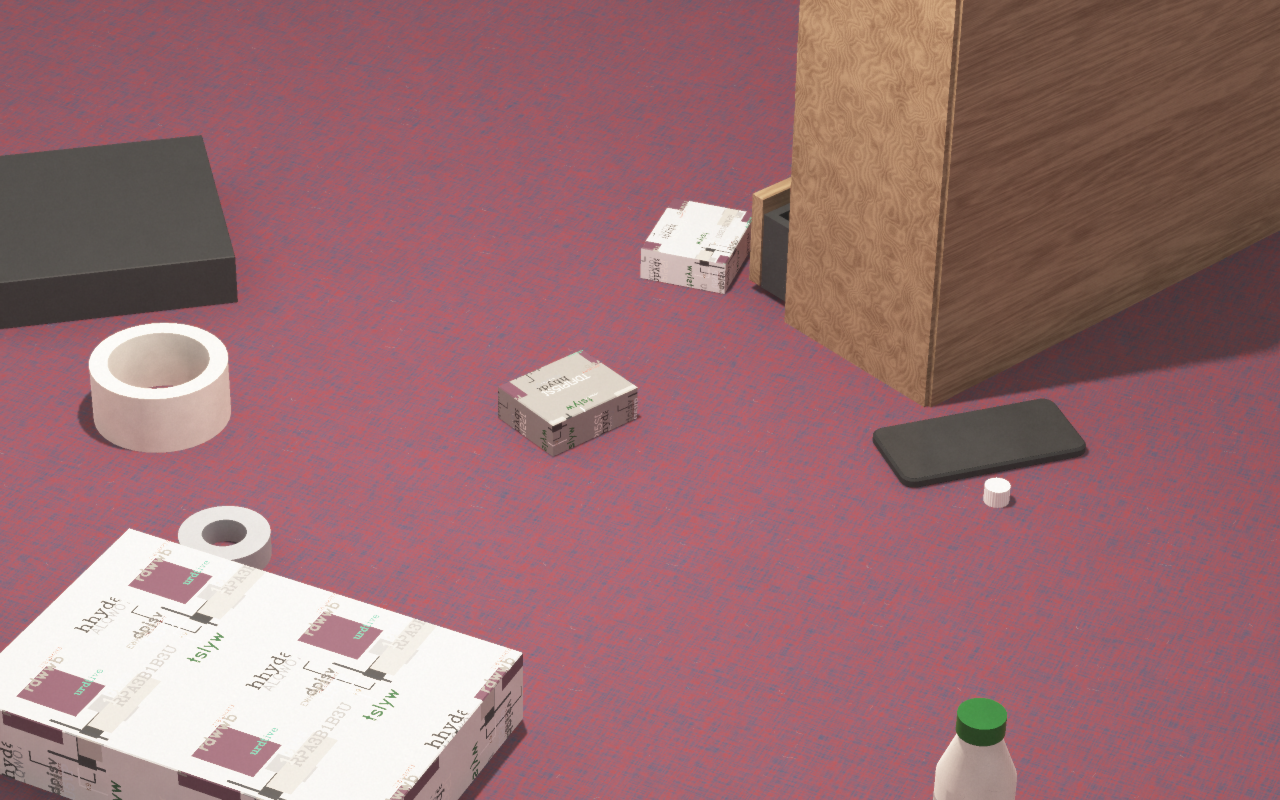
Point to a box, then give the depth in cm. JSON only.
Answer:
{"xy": [567, 402], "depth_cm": 250.0}

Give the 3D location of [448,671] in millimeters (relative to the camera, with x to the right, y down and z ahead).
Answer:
(-125, 177, 2190)

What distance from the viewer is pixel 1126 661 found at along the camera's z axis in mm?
2303

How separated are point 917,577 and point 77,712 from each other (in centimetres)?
60.6

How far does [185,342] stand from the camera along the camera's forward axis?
2536 mm

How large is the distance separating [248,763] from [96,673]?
138 mm

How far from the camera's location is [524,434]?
8.241 ft

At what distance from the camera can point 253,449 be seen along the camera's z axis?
2.494 metres

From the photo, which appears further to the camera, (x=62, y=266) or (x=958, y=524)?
(x=62, y=266)

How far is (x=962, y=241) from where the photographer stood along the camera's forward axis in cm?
248.8

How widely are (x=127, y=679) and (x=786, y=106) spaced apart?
39.10 inches

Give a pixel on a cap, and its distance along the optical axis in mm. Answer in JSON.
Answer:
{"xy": [996, 492], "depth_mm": 2441}

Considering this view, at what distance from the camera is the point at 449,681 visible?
85.88 inches

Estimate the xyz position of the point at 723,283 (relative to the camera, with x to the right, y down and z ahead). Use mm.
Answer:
(67, -93, 2677)

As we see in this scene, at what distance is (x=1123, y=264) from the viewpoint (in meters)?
2.646

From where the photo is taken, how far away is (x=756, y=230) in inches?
104.50

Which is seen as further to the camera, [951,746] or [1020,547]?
[1020,547]

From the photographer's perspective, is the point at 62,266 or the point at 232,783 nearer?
the point at 232,783

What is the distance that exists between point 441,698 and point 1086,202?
711 mm
